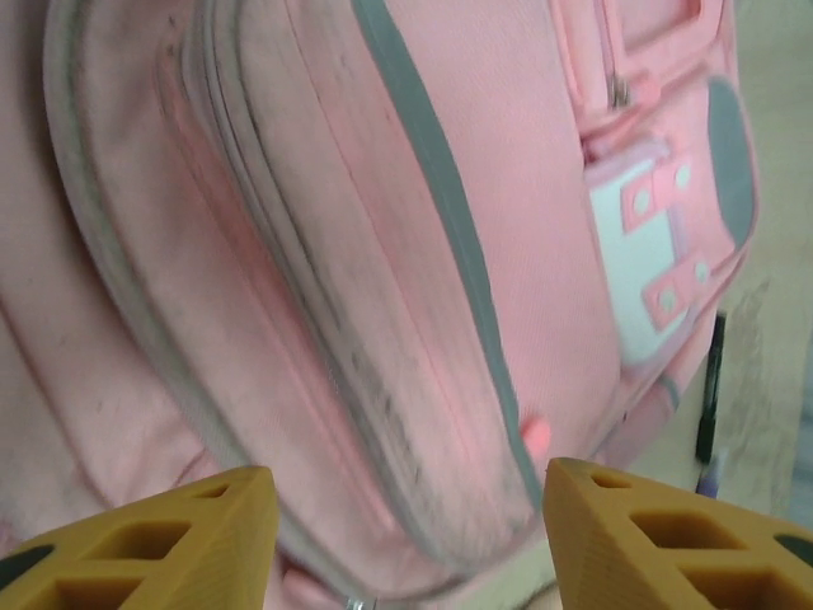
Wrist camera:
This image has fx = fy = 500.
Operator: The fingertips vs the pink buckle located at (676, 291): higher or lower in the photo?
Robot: Lower
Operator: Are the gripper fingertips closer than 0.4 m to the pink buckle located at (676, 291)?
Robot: Yes
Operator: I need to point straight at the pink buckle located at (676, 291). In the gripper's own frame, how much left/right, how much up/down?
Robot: Right 0.150 m, down 0.042 m
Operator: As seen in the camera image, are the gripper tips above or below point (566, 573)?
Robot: Above
